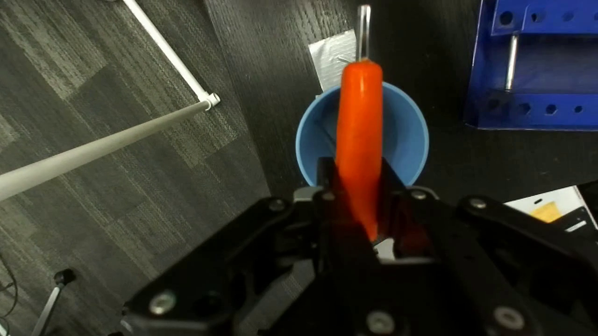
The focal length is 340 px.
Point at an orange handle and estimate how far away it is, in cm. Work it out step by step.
Position in the image: (360, 117)
Edge pixels: (336, 149), (382, 150)
Apparent span = sqrt((382 - 336)^2 + (150 - 149)^2) = 46 px
Real span: about 2.1 cm
Depth = focal length * real span / apparent span = 340 * 2.1 / 46 = 15.5 cm
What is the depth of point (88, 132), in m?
1.373
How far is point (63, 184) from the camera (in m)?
1.466
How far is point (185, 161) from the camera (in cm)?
140.2
